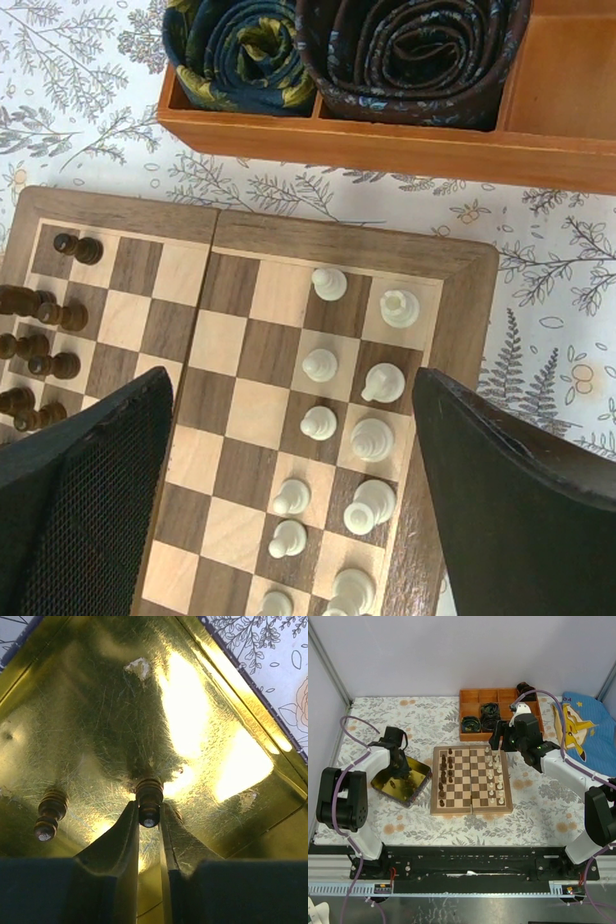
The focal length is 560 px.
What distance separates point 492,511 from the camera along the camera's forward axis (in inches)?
3.57

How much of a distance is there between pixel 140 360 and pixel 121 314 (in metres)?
0.029

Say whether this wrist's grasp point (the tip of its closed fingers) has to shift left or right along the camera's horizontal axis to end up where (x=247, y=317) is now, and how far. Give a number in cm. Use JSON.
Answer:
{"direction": "left", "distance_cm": 2.7}

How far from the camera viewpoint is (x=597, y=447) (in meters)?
0.252

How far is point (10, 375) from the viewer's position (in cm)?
32.7

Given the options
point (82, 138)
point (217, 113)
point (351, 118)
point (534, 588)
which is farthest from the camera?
point (82, 138)

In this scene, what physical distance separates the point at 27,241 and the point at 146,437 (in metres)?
0.262

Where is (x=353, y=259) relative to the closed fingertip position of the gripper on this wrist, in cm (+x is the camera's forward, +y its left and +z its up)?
(12.2, -2.6, 4.3)

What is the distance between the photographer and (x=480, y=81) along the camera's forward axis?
0.218 m

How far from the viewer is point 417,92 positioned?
0.244 metres

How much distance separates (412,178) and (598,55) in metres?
0.104

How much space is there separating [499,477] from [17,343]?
28.5 cm

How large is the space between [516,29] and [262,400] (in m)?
0.195

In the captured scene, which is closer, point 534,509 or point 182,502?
point 534,509

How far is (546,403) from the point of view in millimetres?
261

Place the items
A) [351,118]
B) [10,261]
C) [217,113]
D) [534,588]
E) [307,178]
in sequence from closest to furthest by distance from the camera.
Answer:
[534,588], [351,118], [217,113], [307,178], [10,261]

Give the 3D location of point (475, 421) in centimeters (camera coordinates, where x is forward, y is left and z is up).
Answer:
(10.2, -3.1, -2.1)

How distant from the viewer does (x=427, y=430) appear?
0.441 feet

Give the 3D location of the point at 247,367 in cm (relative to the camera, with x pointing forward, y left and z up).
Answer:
(28.1, 3.1, -3.0)

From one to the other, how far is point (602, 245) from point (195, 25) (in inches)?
8.97

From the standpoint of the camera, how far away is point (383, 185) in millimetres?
298

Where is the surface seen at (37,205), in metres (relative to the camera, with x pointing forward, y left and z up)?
(0.336, 0.166, 0.063)

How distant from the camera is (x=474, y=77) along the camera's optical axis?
0.238m

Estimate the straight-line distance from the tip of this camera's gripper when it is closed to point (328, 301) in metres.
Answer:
0.126

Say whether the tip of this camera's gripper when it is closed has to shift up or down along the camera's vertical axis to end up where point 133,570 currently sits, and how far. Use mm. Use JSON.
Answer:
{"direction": "down", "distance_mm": 34}

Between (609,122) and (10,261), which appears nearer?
(609,122)

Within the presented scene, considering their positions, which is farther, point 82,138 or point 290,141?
point 82,138
